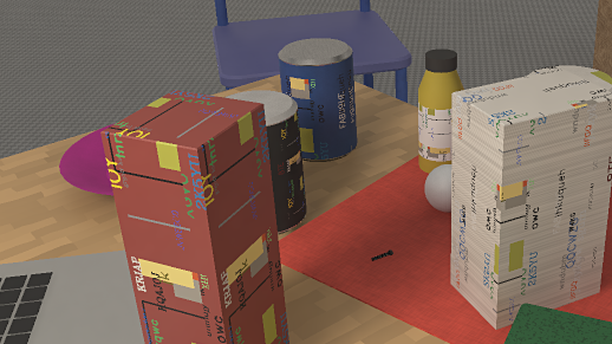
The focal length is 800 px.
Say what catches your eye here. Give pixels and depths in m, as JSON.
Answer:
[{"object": "box", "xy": [531, 192], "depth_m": 0.517}, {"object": "can", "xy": [321, 96], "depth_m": 0.782}, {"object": "bottle", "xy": [437, 108], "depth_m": 0.740}]

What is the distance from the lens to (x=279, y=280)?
53.2 centimetres

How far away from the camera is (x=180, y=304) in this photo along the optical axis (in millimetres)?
491

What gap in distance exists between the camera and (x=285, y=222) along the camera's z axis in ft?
2.280

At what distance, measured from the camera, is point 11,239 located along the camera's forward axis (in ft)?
2.401

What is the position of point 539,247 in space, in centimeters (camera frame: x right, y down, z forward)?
(16.1, 5.2, 54.2)

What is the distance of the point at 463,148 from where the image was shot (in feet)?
1.778

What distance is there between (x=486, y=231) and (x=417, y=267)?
4.30 inches

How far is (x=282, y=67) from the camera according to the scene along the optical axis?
2.588 ft

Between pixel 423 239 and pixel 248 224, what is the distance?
0.757ft

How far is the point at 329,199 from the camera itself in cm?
75.0

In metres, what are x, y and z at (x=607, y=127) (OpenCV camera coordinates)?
(0.202, -0.030, 0.519)

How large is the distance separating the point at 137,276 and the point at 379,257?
0.221 meters

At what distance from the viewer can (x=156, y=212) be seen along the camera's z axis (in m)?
0.465
